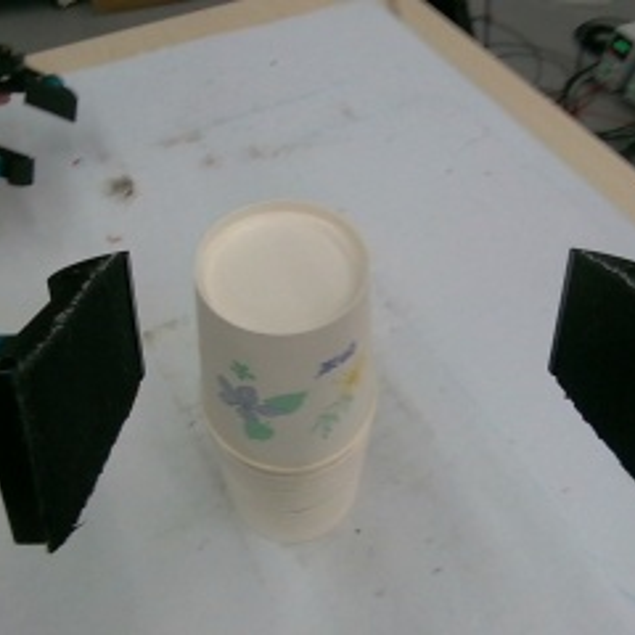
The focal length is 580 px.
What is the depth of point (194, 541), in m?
0.304
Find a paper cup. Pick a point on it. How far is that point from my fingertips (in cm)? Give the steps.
Where the fingertips would meet: pixel (346, 350), depth: about 11.2 cm
Paper cup: pixel (284, 321), depth: about 16.5 cm
Ahead = object depth - fingertip depth = 16.5 - 11.2 = 5.3 cm
Right of the fingertips: about -1.4 cm
Down from the fingertips: about -0.5 cm
Straight-line distance = sqrt(ahead^2 + right^2 + down^2) = sqrt(5.3^2 + (-1.4)^2 + (-0.5)^2) = 5.5 cm
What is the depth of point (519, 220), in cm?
43.7
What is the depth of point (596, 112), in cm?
159.5
